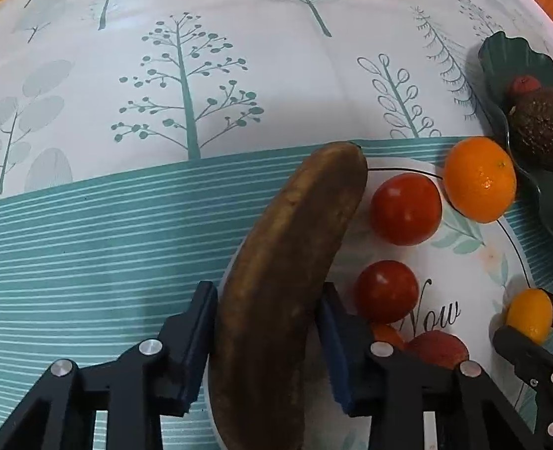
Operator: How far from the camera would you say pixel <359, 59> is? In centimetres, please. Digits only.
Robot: 17.5
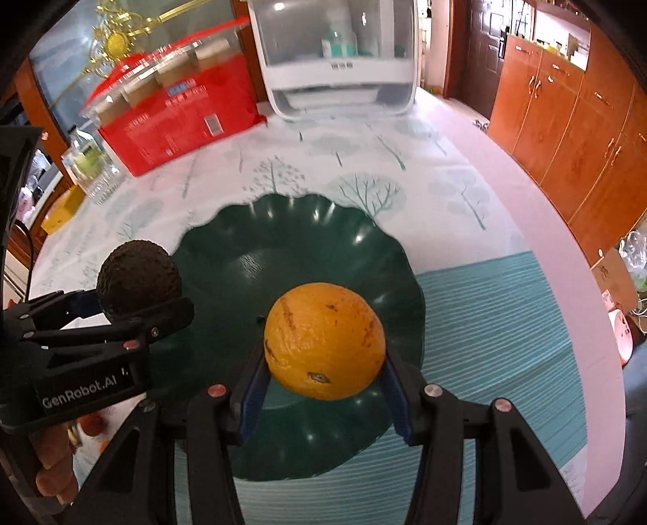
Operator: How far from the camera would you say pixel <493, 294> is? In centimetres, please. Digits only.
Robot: 18.2
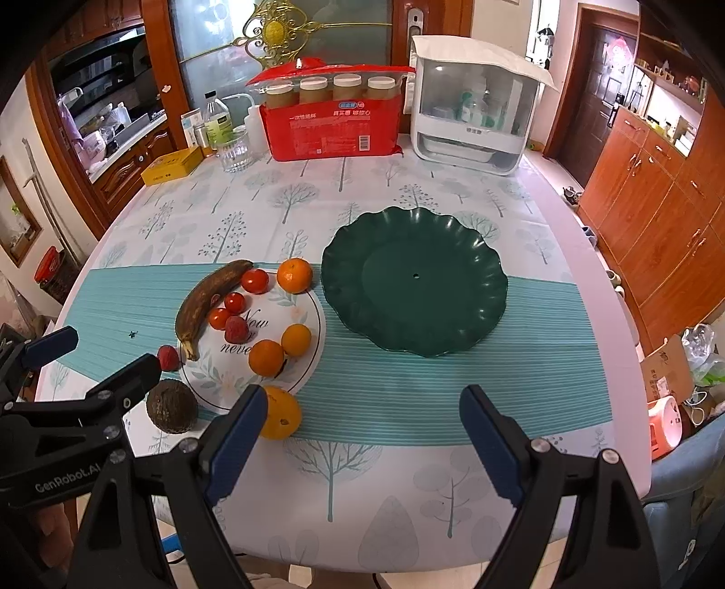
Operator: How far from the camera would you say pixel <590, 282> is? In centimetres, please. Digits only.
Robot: 36.2
